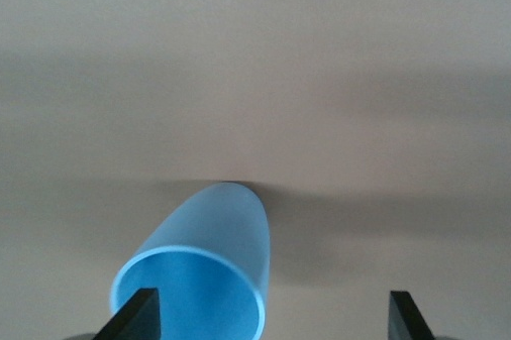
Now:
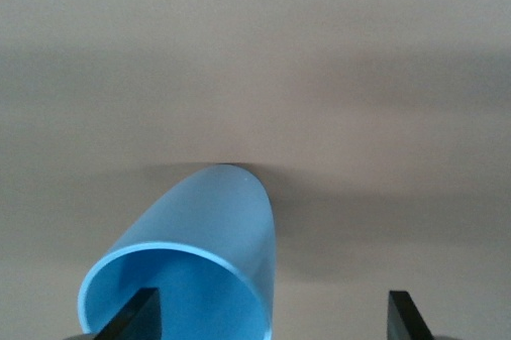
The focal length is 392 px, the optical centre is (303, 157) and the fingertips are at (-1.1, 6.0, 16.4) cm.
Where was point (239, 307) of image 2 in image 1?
[239, 299]
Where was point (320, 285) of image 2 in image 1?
[313, 288]
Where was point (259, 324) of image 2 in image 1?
[255, 313]
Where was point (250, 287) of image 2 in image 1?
[249, 281]
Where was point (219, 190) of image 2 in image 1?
[223, 204]
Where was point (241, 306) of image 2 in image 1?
[241, 298]
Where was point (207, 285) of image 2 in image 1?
[211, 281]
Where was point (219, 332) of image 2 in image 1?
[222, 321]
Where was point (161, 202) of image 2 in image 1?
[176, 212]
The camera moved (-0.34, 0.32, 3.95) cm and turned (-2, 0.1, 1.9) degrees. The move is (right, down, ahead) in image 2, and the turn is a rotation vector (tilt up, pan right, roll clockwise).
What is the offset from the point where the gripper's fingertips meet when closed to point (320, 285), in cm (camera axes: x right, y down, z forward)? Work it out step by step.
In image 1: (313, 288)
Lens distortion: small
With the camera's turn undone = (313, 288) rotated by (2, -0.1, -1.9) degrees = (316, 273)
Disparity in y = 273 - 285 = -12 px
Pixels from centre = 273 - 157 = 116 px
Depth = (focal length * move down - pixels from centre * move ahead) / disparity = (392 * 0.32 - 116 * 3.95) / (-12) = (125.44 - 458.2) / (-12) = -332.76 / (-12) = 27.7 cm
Right of the camera = (x - centre x) * depth / focal length = (320 - 303) * 27.7 / 392 = 1.2 cm
Down from the camera = (y - centre y) * depth / focal length = (285 - 157) * 27.7 / 392 = 9.0 cm
Offset = (right, down, depth) - fingertips = (1.2, 9.0, 27.7) - (-1.1, 6.0, 16.4) = (2.3, 3.0, 11.3) cm
Would closing now pinch that exact spot? no
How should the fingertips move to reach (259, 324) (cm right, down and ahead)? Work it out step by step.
In image 1: (255, 313)
Lens distortion: small
With the camera's turn undone = (255, 313) rotated by (2, -0.1, -1.9) degrees = (260, 299)
Disparity in y = 299 - 324 = -25 px
Pixels from centre = 299 - 157 = 142 px
Depth = (focal length * move down - pixels from centre * move ahead) / disparity = (392 * 0.32 - 142 * 3.95) / (-25) = (125.44 - 560.9) / (-25) = -435.46 / (-25) = 17.4 cm
Right of the camera = (x - centre x) * depth / focal length = (259 - 303) * 17.4 / 392 = -2.0 cm
Down from the camera = (y - centre y) * depth / focal length = (324 - 157) * 17.4 / 392 = 7.4 cm
Offset = (right, down, depth) - fingertips = (-2.0, 7.4, 17.4) - (-1.1, 6.0, 16.4) = (-0.9, 1.4, 1.0) cm
Would closing now pinch that exact spot? maybe
